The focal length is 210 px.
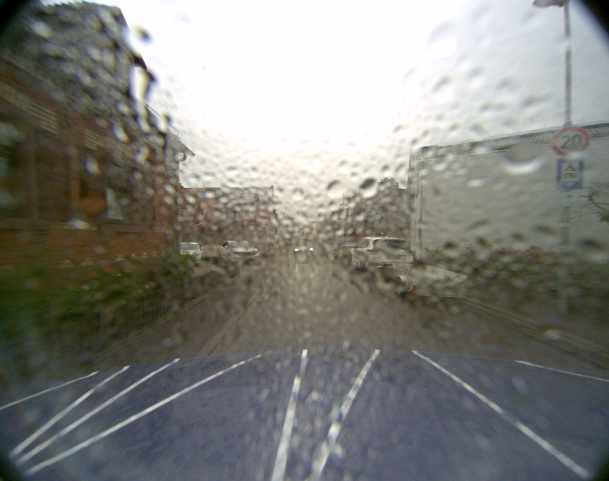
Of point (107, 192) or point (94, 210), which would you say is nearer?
point (94, 210)

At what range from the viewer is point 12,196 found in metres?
3.37

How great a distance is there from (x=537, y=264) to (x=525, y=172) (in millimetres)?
6806

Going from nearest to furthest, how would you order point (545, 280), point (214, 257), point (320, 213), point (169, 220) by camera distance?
point (545, 280), point (169, 220), point (214, 257), point (320, 213)

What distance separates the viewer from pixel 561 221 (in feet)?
28.7

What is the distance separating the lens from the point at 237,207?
23.4 m

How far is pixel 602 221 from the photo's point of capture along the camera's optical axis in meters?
8.31

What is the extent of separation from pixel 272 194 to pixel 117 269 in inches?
869

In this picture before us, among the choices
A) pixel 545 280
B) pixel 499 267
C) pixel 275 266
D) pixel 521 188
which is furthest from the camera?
pixel 275 266

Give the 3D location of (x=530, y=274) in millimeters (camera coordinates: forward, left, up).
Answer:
(5383, -5667, -806)

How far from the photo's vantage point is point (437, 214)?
10391 mm

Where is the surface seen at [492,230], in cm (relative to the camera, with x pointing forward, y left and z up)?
(959, -838, 53)

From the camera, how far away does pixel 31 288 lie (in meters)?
2.54

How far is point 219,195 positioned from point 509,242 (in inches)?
1030

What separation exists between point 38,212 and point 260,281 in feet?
19.2

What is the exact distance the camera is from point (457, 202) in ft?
33.1

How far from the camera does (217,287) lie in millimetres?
6257

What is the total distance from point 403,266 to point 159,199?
25.4 ft

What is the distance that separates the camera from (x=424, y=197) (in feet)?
34.9

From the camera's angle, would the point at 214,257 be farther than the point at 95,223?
Yes

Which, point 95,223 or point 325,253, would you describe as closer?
point 95,223

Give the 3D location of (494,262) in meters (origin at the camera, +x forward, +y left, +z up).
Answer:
(6.26, -5.53, -0.58)

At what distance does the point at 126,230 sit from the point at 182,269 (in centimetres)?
173
